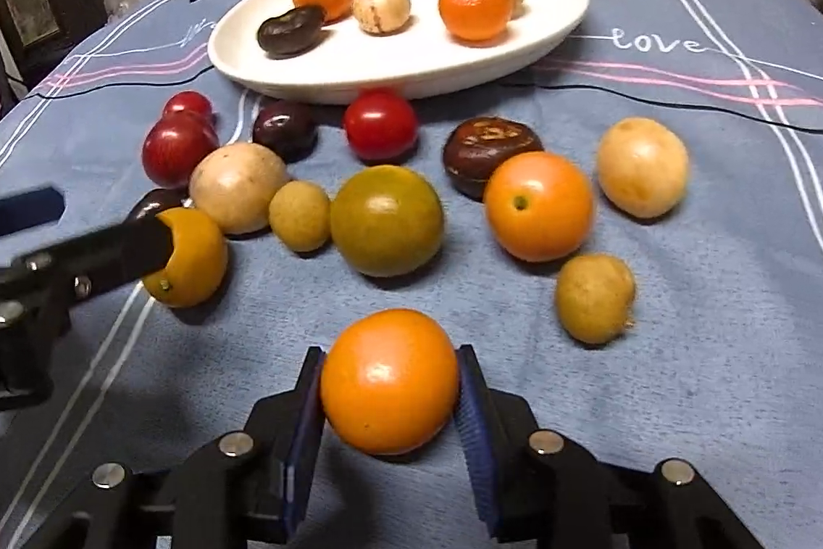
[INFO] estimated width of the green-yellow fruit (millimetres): 37
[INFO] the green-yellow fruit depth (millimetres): 138
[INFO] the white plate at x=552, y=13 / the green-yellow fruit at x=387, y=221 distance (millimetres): 210
